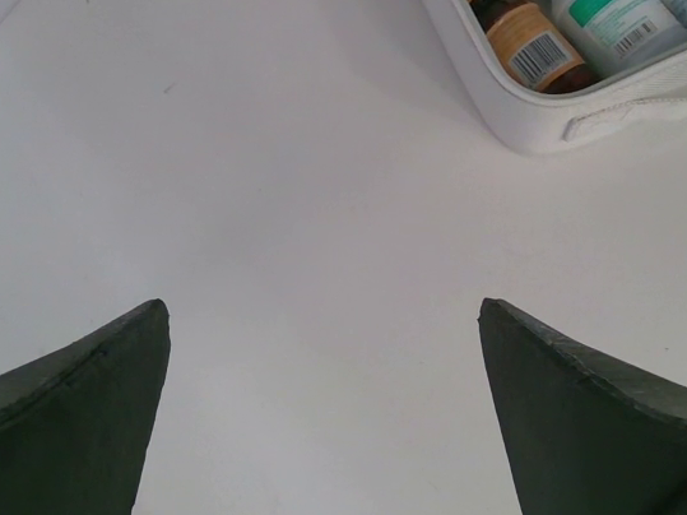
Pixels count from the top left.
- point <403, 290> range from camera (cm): 35.2
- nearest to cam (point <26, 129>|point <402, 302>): point <402, 302>
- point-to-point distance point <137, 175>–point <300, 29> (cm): 16.2
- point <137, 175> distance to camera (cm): 41.1
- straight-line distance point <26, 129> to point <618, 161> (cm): 44.3
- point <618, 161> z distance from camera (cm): 33.1
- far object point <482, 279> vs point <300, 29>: point <300, 29>
